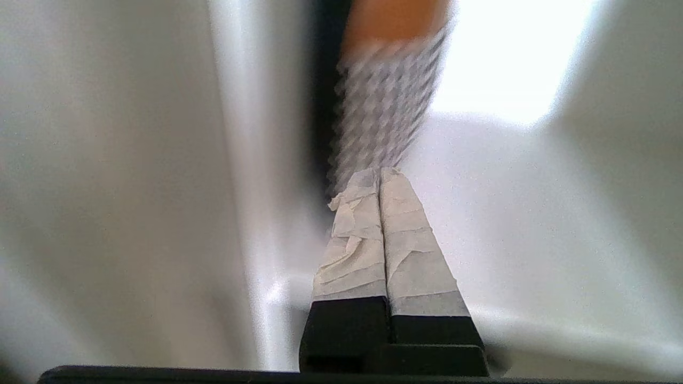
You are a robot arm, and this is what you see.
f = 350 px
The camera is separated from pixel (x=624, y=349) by 30.5 cm.
